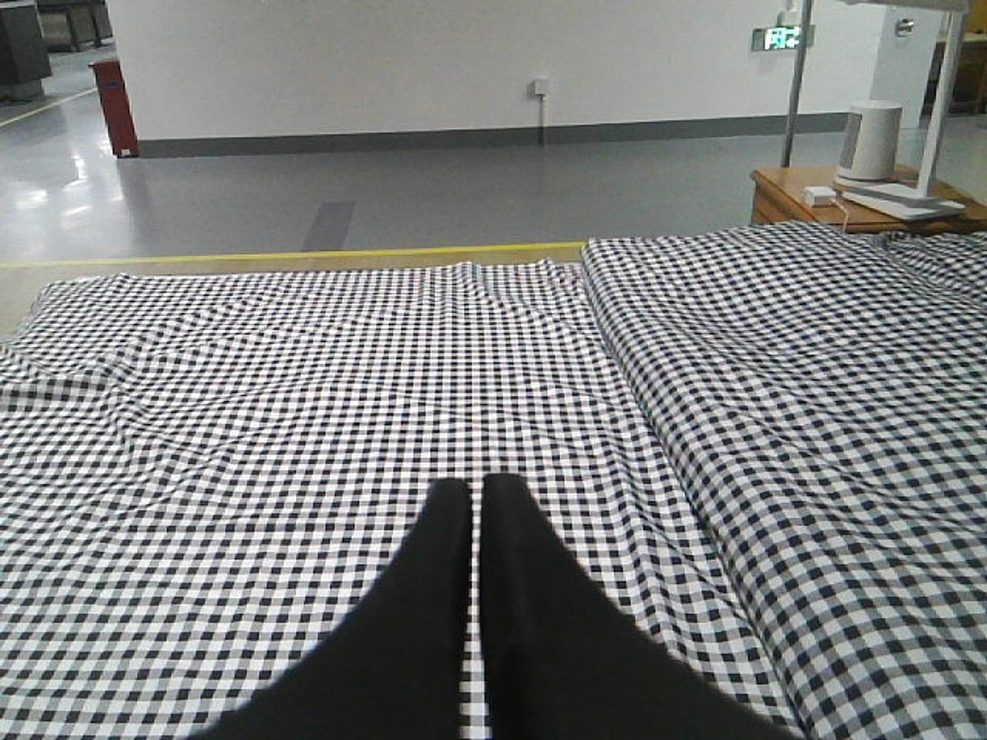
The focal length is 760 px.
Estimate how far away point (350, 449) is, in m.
0.938
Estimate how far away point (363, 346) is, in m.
1.189
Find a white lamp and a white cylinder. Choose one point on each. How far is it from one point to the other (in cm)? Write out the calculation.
White lamp: at (910, 204), depth ≈ 168.1 cm
White cylinder: at (869, 154), depth ≈ 183.2 cm
Offset across the image ≈ 14.5 cm
Depth offset = 183.2 − 168.1 = 15.1 cm
Total distance = √(offset across the image² + depth offset²) = √(14.5² + 15.1²) = 20.9 cm
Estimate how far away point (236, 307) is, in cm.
133.8
